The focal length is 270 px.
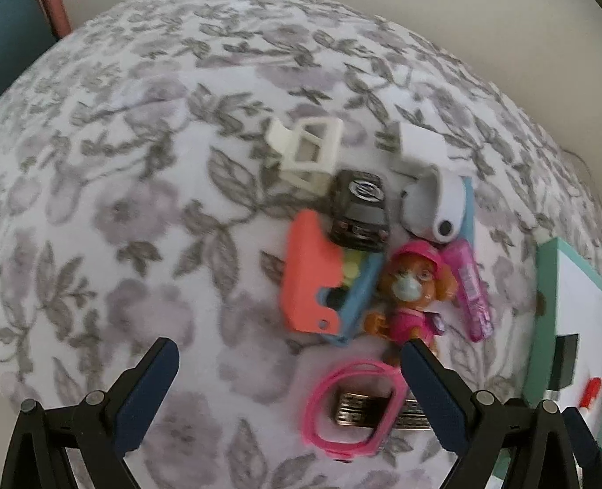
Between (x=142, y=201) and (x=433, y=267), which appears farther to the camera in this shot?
(x=142, y=201)

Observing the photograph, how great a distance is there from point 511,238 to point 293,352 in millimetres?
222

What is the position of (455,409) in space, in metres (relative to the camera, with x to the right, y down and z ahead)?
(0.047, 0.048, 0.060)

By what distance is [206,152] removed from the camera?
18.7 centimetres

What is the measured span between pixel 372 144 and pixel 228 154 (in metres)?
0.114

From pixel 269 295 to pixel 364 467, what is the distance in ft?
0.431

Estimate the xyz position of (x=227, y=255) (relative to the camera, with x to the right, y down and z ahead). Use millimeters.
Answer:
(-45, 7, 163)

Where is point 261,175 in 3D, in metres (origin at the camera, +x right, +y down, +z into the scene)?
(-0.027, -0.049, 0.185)

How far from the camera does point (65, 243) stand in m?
0.150

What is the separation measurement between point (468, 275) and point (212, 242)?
161mm

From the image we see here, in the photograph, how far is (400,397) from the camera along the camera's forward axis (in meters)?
0.115

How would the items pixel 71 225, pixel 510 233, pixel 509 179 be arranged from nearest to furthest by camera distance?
pixel 71 225 → pixel 510 233 → pixel 509 179

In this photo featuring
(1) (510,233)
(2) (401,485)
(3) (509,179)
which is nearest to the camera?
(2) (401,485)

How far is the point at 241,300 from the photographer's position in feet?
0.510

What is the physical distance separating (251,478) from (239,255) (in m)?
0.144

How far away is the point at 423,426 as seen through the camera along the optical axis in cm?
12.7

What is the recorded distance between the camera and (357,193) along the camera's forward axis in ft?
0.452

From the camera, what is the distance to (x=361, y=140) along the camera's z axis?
0.208 m

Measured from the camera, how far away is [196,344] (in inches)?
5.62

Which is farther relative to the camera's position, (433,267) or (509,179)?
(509,179)

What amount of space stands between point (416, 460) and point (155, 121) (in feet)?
1.095

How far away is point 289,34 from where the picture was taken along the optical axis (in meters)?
0.263

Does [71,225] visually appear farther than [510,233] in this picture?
No
